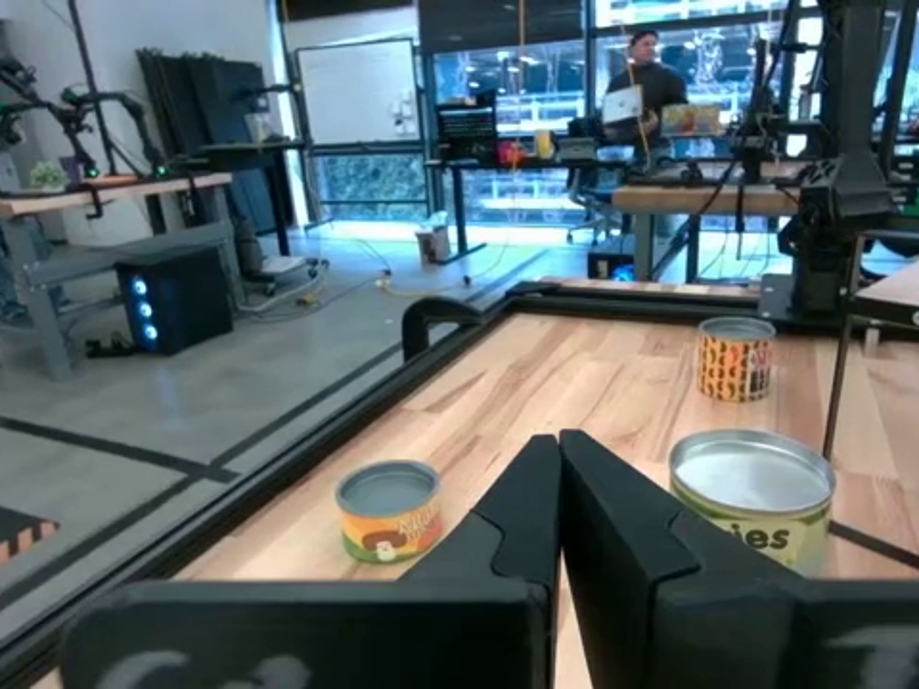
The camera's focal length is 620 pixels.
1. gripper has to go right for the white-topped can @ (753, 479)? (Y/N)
Y
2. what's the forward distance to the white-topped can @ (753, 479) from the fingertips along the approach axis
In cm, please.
approximately 12.9 centimetres
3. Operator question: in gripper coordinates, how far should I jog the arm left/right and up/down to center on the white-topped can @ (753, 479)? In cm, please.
right 9.6 centimetres, then down 8.4 centimetres
